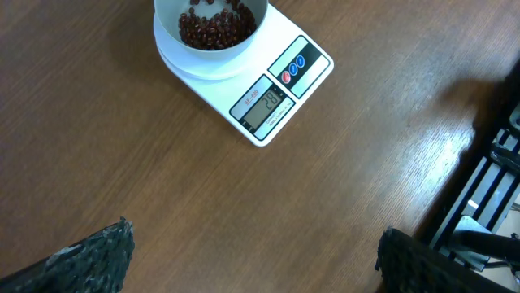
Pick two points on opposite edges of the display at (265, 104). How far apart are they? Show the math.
Physical size ~ 5.0 cm
Endpoints: (249, 123), (275, 94)
Size in pixels = sqrt((275 - 249)**2 + (123 - 94)**2) = 39 px
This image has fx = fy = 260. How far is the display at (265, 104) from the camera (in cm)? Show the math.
Depth = focal length * physical size / size in pixels = 260 * 5.0 / 39 = 33.3 cm
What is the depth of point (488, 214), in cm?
32.6
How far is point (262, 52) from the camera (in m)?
0.34
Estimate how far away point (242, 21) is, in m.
0.32
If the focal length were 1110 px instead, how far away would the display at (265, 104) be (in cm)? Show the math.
Depth = focal length * physical size / size in pixels = 1110 * 5.0 / 39 = 142.3 cm
